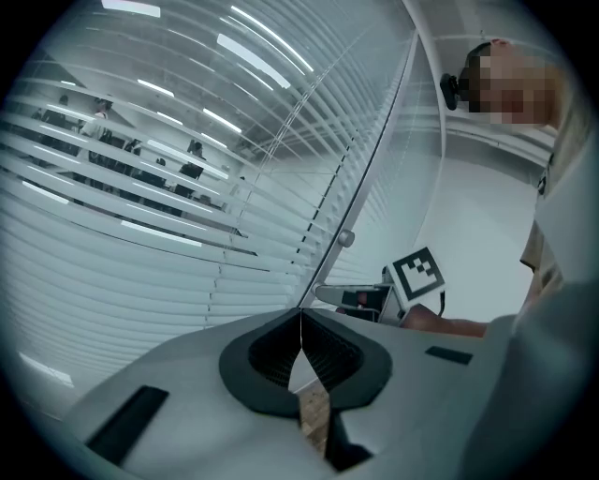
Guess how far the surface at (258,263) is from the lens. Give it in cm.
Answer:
About 19.8 cm
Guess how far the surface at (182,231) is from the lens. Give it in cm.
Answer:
About 12.1 cm
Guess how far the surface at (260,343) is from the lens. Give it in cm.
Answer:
About 6.3 cm
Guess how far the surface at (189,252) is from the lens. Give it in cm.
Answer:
About 13.3 cm
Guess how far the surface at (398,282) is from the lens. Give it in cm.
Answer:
About 15.3 cm
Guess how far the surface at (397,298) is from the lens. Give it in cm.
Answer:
About 15.1 cm
